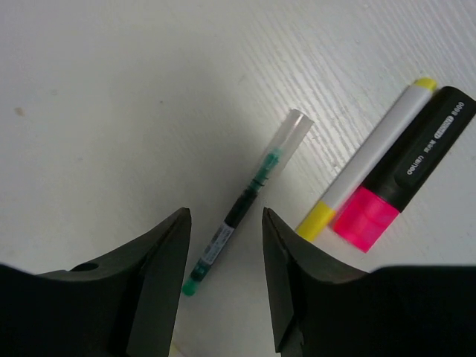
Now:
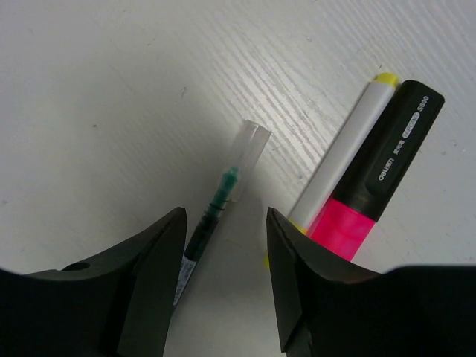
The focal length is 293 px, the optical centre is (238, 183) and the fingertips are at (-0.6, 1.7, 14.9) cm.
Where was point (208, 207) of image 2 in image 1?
[250, 182]
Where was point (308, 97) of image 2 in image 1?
[350, 94]
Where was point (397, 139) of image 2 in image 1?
[429, 139]
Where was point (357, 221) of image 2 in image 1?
[383, 209]
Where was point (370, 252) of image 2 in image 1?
[391, 240]
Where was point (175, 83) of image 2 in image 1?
[234, 71]
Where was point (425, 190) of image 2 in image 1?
[452, 189]
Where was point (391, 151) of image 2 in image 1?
[422, 149]
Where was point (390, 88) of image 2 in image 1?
[428, 92]
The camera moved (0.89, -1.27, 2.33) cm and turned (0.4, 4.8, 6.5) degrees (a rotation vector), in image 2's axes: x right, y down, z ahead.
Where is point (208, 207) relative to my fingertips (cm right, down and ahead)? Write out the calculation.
In image 1: (250, 182)
Lens distortion: small
Without the rotation = (250, 182) rotated by (-0.4, -4.8, -6.5) degrees = (225, 184)
Shift in y = 184 - 207 = -23 px
Pixels from centre = 184 - 183 = 1 px
Depth = (focal length · move down - pixels from centre · move ahead) / shift = (293 · (-1.27) - 1 · 2.33) / (-23) = (-372.11 - 2.33) / (-23) = -374.44 / (-23) = 16.3 cm
Right of the camera = (x - centre x) · depth / focal length = (208 - 238) · 16.3 / 293 = -1.7 cm
Down from the camera = (y - centre y) · depth / focal length = (207 - 183) · 16.3 / 293 = 1.3 cm
Offset = (right, down, depth) - fingertips = (-1.7, 1.3, 16.3) - (-0.6, 1.7, 14.9) = (-1.1, -0.4, 1.4) cm
Would closing now pinch that exact spot? maybe
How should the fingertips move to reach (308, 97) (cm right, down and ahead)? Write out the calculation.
In image 1: (350, 94)
Lens distortion: small
Without the rotation = (350, 94) rotated by (-0.4, -4.8, -6.5) degrees = (312, 88)
Shift in y = 88 - 97 = -9 px, too small to triangulate
Estimated depth ≈ 15.8 cm
Right of the camera = (x - centre x) · depth / focal length = (308 - 238) · 15.8 / 293 = 3.8 cm
Down from the camera = (y - centre y) · depth / focal length = (97 - 183) · 15.8 / 293 = -4.6 cm
Offset = (right, down, depth) - fingertips = (3.8, -4.6, 15.8) - (-0.6, 1.7, 14.9) = (4.4, -6.3, 0.9) cm
Would closing now pinch that exact spot? no
